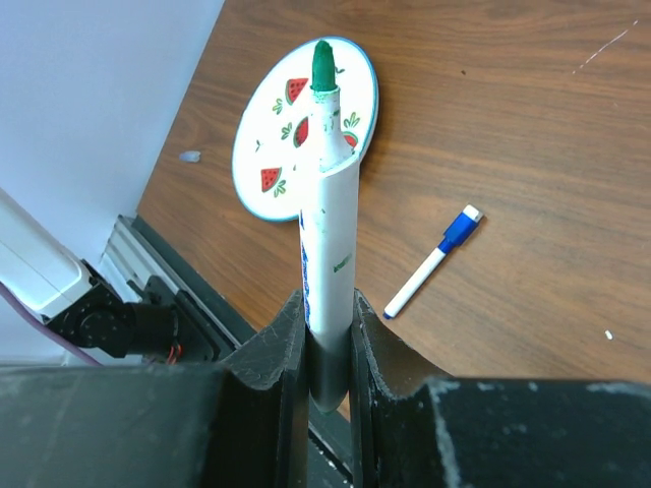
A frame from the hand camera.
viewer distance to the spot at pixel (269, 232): 0.451 m
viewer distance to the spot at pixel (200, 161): 0.579 m
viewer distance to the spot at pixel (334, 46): 0.418 m
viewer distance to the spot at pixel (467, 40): 0.341 m
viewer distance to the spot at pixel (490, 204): 0.299 m
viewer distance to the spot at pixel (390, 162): 0.366 m
